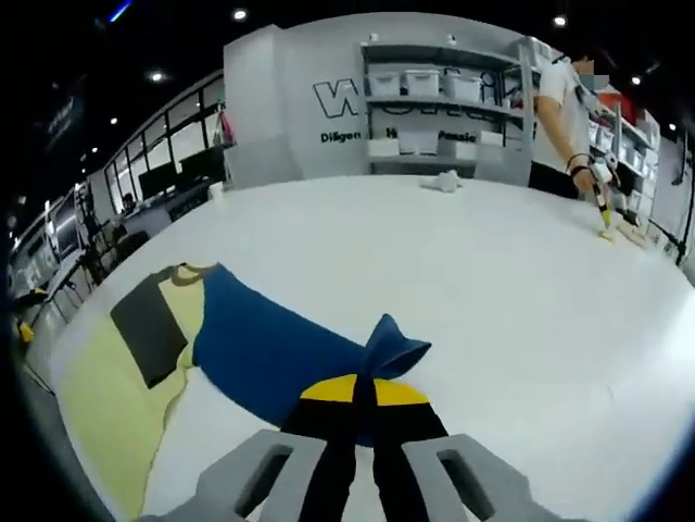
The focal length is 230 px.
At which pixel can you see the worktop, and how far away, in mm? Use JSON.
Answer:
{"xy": [521, 294], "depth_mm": 265}

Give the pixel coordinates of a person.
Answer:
(565, 114)

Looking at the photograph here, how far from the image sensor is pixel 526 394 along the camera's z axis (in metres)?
0.153

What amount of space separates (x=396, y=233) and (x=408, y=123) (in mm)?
2274

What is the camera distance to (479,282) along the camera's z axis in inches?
11.66

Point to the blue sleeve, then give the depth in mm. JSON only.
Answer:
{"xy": [276, 353], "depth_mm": 221}

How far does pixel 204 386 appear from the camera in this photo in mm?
181

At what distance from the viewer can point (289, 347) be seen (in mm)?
229

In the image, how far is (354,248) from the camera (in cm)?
39.6

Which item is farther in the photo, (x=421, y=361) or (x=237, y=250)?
(x=237, y=250)

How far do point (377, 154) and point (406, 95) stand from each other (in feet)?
2.130

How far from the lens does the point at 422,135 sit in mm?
1840

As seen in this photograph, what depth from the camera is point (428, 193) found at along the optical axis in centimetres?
66.4

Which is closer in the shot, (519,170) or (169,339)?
(169,339)

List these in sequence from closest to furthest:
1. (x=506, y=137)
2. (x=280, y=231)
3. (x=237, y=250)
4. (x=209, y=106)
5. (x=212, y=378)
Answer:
(x=212, y=378) → (x=237, y=250) → (x=280, y=231) → (x=506, y=137) → (x=209, y=106)

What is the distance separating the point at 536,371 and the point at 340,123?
8.776 feet

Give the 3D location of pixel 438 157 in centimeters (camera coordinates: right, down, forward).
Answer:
(68.1, -101.3, 175.7)

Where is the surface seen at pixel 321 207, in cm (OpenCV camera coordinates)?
(-10.5, -17.8, 60.4)

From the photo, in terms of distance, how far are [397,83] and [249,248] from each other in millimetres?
1922

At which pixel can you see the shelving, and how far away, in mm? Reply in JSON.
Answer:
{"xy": [434, 110], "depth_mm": 1925}

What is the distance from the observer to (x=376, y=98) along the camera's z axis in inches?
58.31
